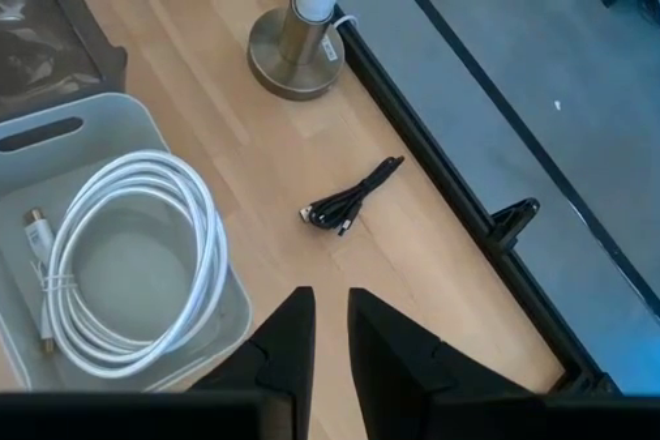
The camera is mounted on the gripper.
[INFO] the grey bin near (16,167) side relative to gripper (left/right): left
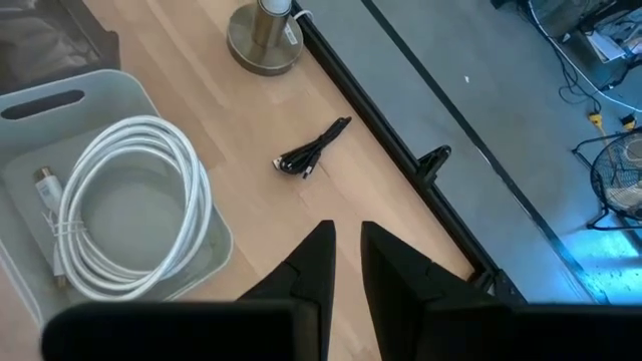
[INFO] the grey bin near (132,205) side relative to gripper (left/right): left
